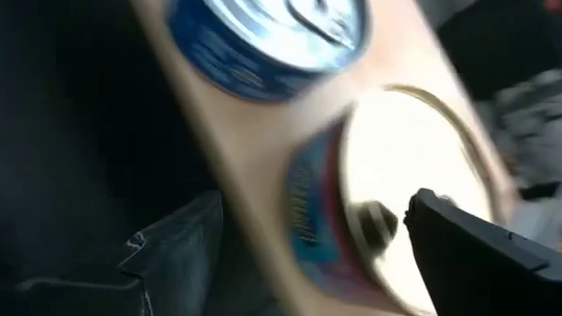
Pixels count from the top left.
The point at column 326, row 110 vs the point at column 248, row 302: is the first one farther from the camera?
1: No 2: Yes
Answer:
1
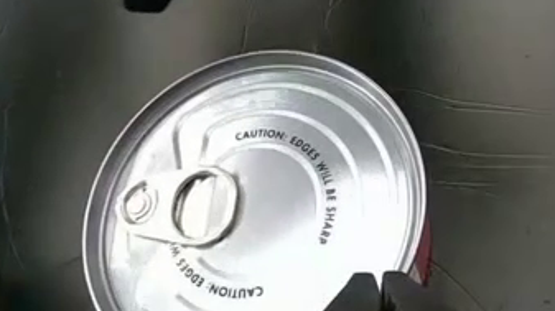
The point at column 7, row 155 vs the point at column 318, row 162: is the first one farther from the camera?
1: No 2: Yes
Answer:
2
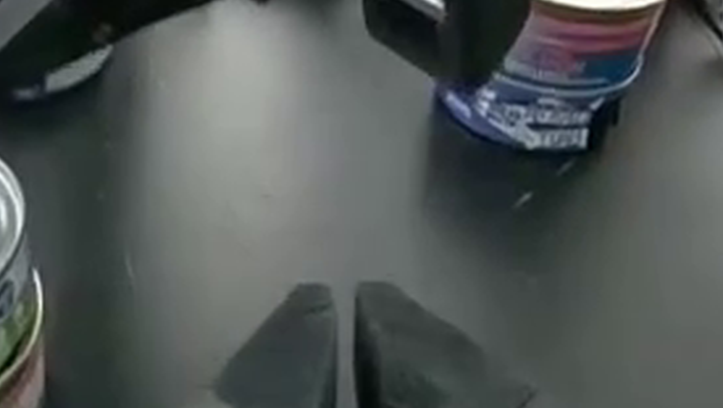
The point at column 19, row 106 vs the point at column 172, row 280: is the first one farther from the camera?
1: Yes 2: No
Answer:
1
